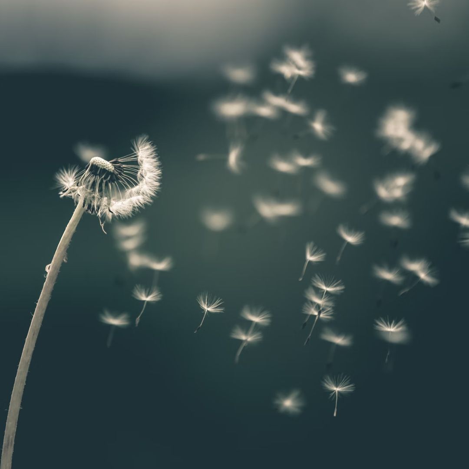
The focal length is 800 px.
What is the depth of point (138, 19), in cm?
33.1
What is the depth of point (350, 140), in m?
0.339
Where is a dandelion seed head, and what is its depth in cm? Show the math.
Pixel: (116, 183)
Endpoints: (61, 196), (159, 167)
Span in pixels = √((159 − 61)² + (196 − 167)²) = 102 px
Physical span ≈ 4.0 cm
Depth = focal length × physical span / span in pixels = 800 × 4.0 / 102 = 31.4 cm
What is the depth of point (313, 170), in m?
0.338
